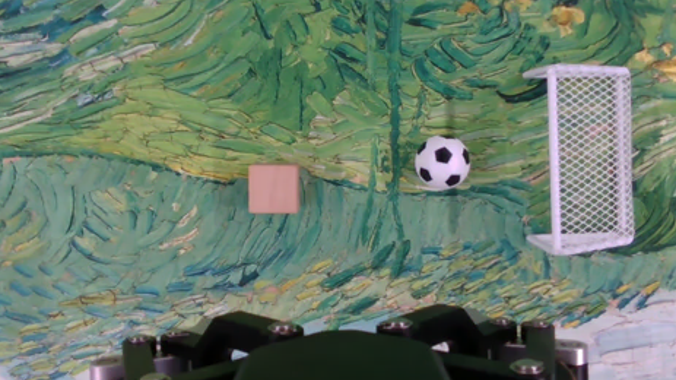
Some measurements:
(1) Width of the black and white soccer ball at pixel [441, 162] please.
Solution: 3.4 cm
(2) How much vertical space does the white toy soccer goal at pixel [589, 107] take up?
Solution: 6.0 cm
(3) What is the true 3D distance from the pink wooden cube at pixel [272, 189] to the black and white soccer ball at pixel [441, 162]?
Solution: 10.8 cm
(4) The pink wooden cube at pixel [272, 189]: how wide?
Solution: 3.1 cm
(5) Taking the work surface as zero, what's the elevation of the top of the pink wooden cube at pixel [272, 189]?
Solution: 2.7 cm
